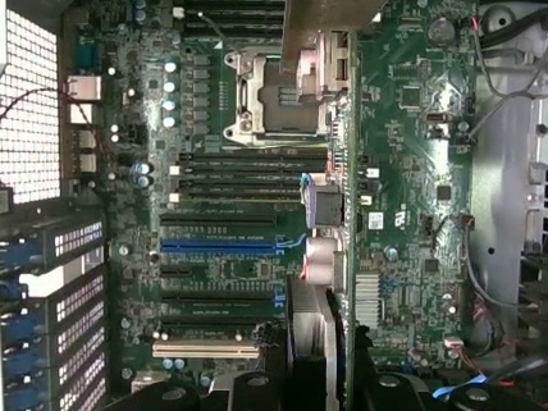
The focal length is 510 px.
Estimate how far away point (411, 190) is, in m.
0.396
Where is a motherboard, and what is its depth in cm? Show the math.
Pixel: (243, 179)
Edge pixels: (81, 183), (469, 183)
Apparent size = 469 − 81 = 388 px
Physical size ≈ 30.1 cm
Depth = focal length × physical size / apparent size = 510 × 30.1 / 388 = 39.6 cm
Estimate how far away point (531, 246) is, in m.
0.416
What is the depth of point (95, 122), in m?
0.369
